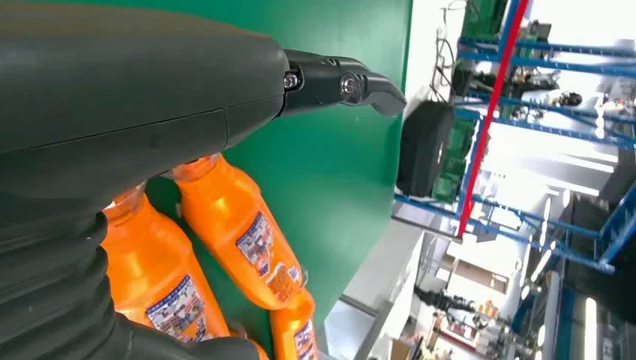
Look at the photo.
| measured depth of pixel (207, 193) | 0.304 m |
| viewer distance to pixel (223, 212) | 0.322 m |
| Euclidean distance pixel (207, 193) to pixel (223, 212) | 0.028 m |
